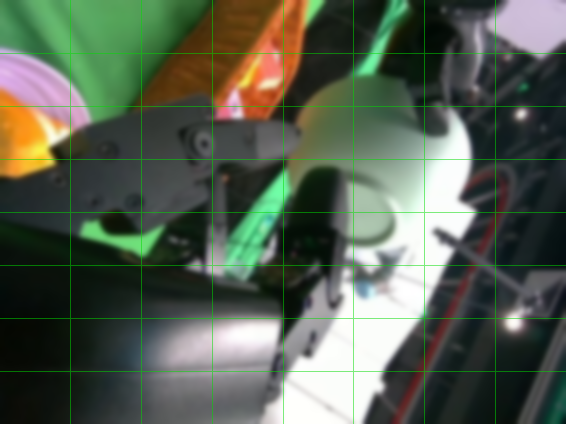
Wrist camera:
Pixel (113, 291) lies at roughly 5.2 centimetres from the camera.
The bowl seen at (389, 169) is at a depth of 30.3 centimetres.
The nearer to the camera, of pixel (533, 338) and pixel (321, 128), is pixel (321, 128).
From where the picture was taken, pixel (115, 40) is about 28.6 centimetres away.
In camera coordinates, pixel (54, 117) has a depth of 26.4 centimetres.
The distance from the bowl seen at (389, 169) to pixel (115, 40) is 26.1 centimetres.
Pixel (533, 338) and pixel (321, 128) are 350.2 centimetres apart.
